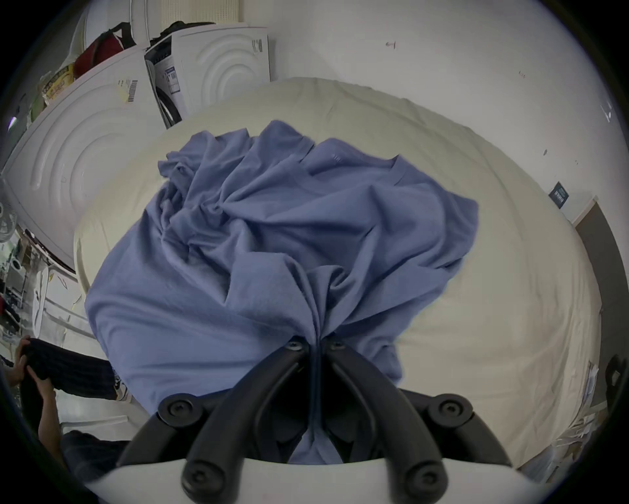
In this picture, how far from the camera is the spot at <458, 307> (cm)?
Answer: 14.9 centimetres or so.
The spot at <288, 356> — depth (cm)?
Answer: About 7.9 centimetres from the camera.
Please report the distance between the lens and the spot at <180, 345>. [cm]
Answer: Approximately 12.3 centimetres.
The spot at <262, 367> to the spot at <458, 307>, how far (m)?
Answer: roughly 0.189 metres
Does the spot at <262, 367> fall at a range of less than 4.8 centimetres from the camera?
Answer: no
